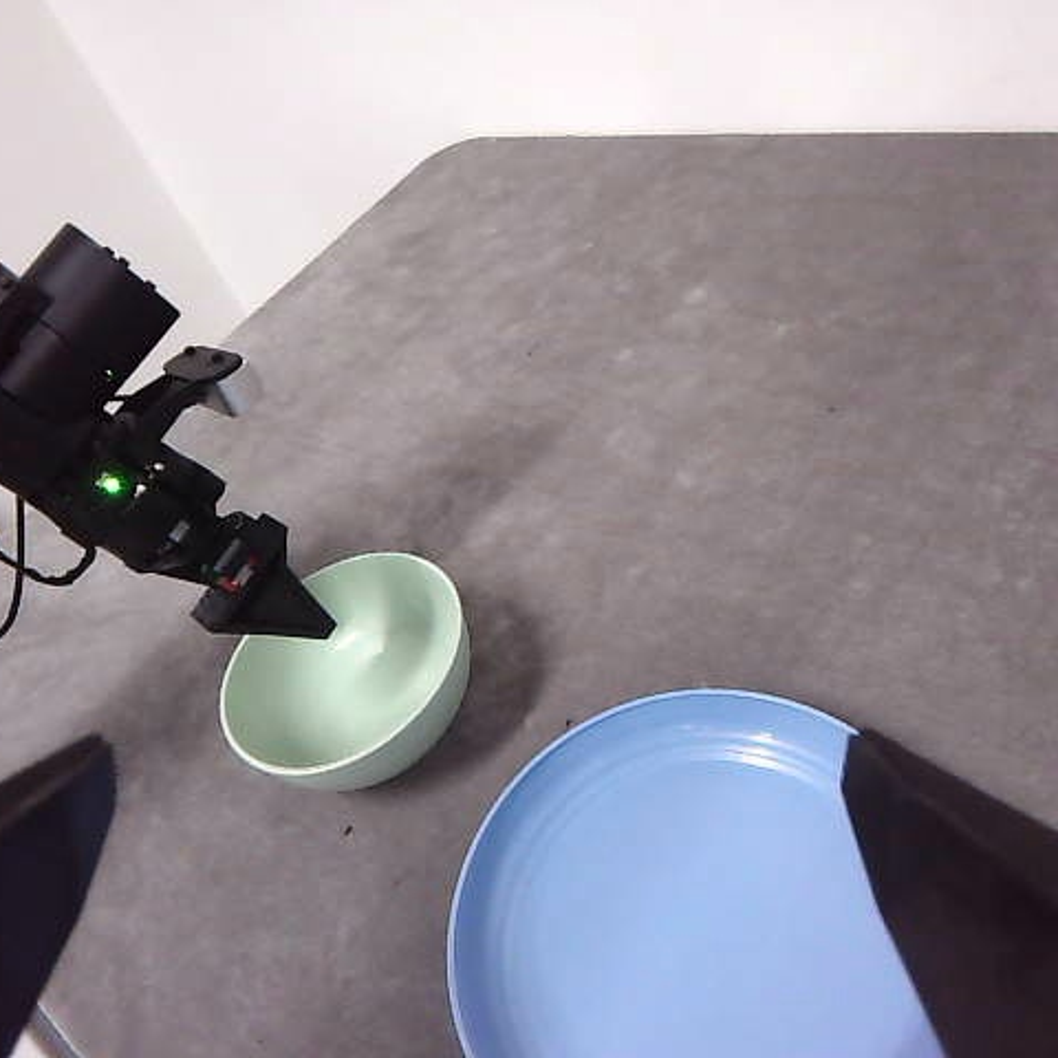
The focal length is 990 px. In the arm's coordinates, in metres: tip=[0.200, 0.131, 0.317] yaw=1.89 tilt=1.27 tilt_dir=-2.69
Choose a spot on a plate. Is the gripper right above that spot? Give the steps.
Plate: at (704, 882)
Spot straight below the gripper: below the image
Offset right in the image ~ -0.019 m
Offset up in the image ~ 0.142 m
Image right, in the arm's axes = (cos(yaw), sin(yaw)) = (cos(1.89), sin(1.89)) = (-0.314, 0.949)
Image up, in the arm's axes = (-sin(yaw), cos(yaw)) = (-0.949, -0.314)
Move = offset right * image right + offset up * image up = -0.019 * (-0.314, 0.949) + 0.142 * (-0.949, -0.314) = (-0.129, -0.063) m
Target = tip + move = (0.200, 0.131) + (-0.129, -0.063) = (0.071, 0.068) m
Distance to move = sqrt((-0.129)**2 + (-0.063)**2) = 0.144 m
Lined up (within 0.02 m)? 0.144 >= 0.02, so no
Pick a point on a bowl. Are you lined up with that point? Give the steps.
Bowl: at (349, 675)
Spot straight below the gripper: below the image
Offset right in the image ~ -0.190 m
Offset up in the image ~ 0.297 m
Image right, in the arm's axes = (cos(yaw), sin(yaw)) = (cos(1.89), sin(1.89)) = (-0.314, 0.949)
Image up, in the arm's axes = (-sin(yaw), cos(yaw)) = (-0.949, -0.314)
Move = offset right * image right + offset up * image up = -0.190 * (-0.314, 0.949) + 0.297 * (-0.949, -0.314) = (-0.222, -0.274) m
Target = tip + move = (0.200, 0.131) + (-0.222, -0.274) = (-0.022, -0.143) m
Distance to move = sqrt((-0.222)**2 + (-0.274)**2) = 0.353 m
Lined up (within 0.02 m)? 0.353 >= 0.02, so no
